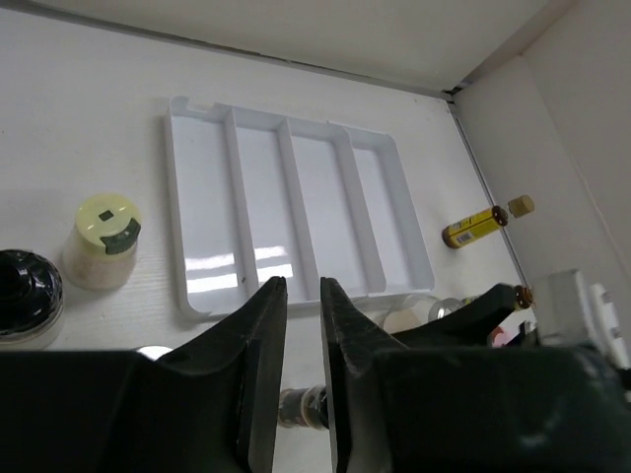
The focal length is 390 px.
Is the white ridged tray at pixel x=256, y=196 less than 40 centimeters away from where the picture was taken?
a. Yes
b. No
b.
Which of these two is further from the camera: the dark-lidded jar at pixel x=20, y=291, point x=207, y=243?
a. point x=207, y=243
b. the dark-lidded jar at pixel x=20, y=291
a.
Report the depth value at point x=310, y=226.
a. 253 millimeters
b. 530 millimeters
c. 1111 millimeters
b.
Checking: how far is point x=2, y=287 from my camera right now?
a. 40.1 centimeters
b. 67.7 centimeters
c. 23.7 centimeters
c.
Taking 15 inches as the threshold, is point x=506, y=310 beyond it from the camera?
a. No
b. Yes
a.
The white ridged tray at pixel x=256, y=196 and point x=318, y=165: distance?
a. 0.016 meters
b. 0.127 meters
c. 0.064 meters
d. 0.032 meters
b.
